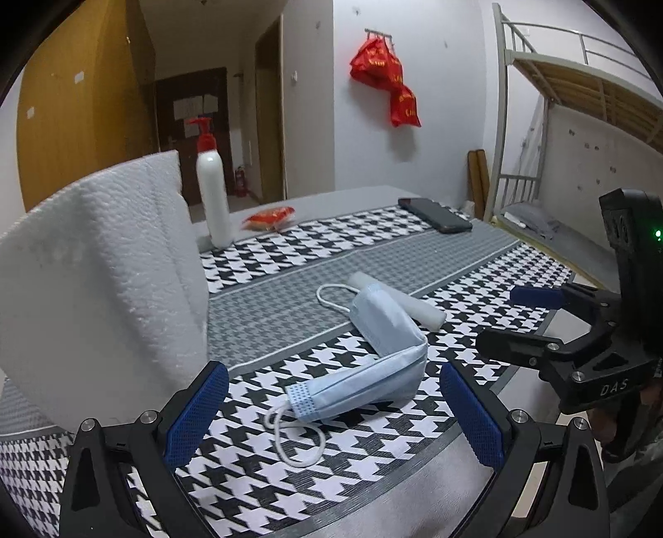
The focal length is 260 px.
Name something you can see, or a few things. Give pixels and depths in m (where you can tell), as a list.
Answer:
- white foam box (95, 282)
- white foam stick (398, 300)
- light blue face mask (373, 364): 0.141 m

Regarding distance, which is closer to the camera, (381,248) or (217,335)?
(217,335)

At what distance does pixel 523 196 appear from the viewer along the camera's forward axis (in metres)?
1.417

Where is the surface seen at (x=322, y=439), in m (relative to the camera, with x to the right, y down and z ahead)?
(-0.007, 0.094, 0.140)

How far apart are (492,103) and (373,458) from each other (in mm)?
2701

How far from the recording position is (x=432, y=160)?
1.640 metres

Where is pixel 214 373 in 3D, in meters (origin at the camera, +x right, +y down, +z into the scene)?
(-0.050, 0.036, 0.095)

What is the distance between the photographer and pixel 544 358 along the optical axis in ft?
0.303

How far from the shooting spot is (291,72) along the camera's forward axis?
1.333 m

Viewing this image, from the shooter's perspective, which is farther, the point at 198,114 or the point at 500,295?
the point at 198,114

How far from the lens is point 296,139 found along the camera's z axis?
162.9 centimetres

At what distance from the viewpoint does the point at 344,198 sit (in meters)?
0.547

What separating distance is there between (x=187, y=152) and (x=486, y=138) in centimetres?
367.7

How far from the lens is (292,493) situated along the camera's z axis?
0.111 m

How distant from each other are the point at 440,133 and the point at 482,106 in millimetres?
744

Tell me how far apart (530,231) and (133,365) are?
1637 mm

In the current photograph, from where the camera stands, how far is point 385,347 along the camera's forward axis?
0.185m
